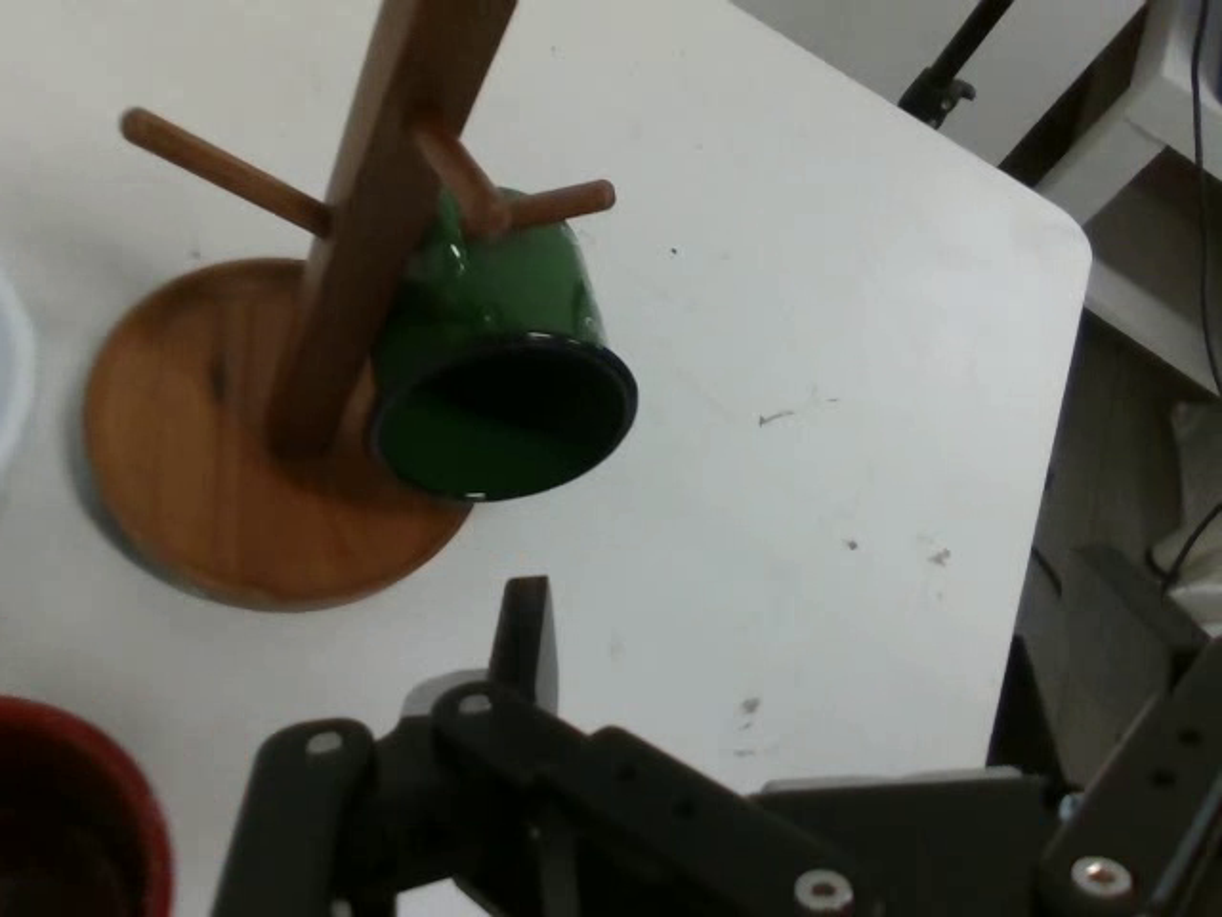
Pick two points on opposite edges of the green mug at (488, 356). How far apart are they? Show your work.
True span ~ 8.5 cm
Edge pixels: (382, 328), (636, 395)
Span in the image = sqrt((636 - 382)**2 + (395 - 328)**2) = 263 px
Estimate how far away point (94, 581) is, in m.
0.401
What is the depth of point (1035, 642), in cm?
134.2
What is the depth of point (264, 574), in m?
0.411
